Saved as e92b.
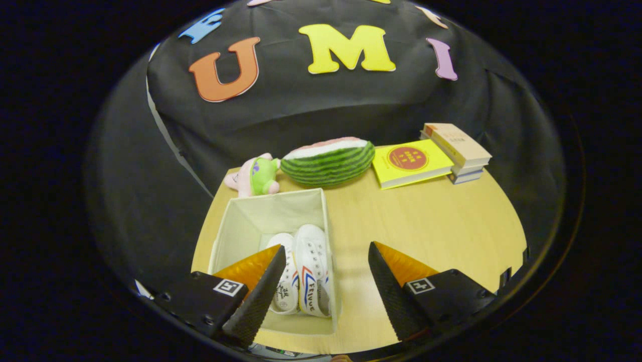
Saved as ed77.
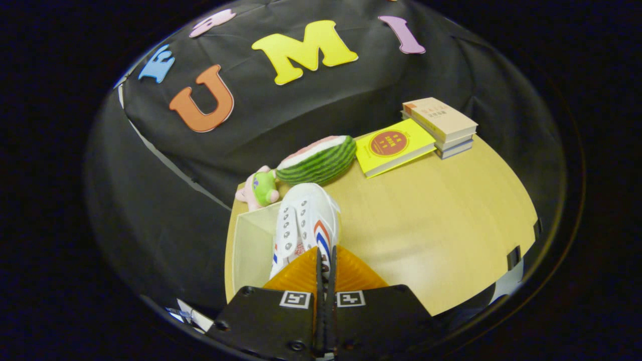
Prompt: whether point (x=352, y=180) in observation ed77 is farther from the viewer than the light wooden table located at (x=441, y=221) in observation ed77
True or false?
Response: True

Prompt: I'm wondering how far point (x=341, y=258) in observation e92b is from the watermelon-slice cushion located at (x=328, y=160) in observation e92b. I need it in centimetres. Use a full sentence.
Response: The segment joining the watermelon-slice cushion located at (x=328, y=160) in observation e92b and point (x=341, y=258) in observation e92b has a length of 27.5cm.

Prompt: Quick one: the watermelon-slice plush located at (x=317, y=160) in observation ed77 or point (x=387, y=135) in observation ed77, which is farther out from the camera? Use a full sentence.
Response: Of point (x=387, y=135) in observation ed77 and the watermelon-slice plush located at (x=317, y=160) in observation ed77, the one farther from the camera is point (x=387, y=135) in observation ed77.

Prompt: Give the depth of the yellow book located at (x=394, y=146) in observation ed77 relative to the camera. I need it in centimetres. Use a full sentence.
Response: The yellow book located at (x=394, y=146) in observation ed77 lies at roughly 50.5cm from the camera.

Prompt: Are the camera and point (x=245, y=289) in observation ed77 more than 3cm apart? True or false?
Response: True

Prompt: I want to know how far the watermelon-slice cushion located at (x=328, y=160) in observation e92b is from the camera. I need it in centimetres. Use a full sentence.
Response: Relative to the camera, the watermelon-slice cushion located at (x=328, y=160) in observation e92b sits at a depth of 41.4cm.

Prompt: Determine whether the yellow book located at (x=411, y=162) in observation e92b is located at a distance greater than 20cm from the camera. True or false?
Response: True

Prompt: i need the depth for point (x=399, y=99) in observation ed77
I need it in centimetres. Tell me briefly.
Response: The camera depth at point (x=399, y=99) in observation ed77 is 62.0cm.

